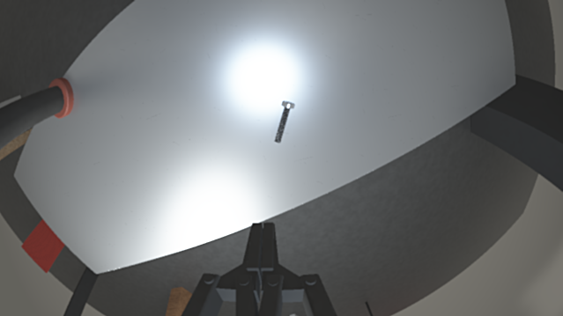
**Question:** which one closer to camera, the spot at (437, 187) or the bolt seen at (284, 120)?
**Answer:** bolt seen at (284, 120)

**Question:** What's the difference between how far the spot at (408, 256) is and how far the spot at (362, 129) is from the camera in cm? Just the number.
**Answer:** 143.0

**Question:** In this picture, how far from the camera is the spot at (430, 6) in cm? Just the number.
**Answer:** 28.5

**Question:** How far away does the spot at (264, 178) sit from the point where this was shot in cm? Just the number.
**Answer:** 41.8

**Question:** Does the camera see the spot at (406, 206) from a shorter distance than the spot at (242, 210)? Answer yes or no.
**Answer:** no

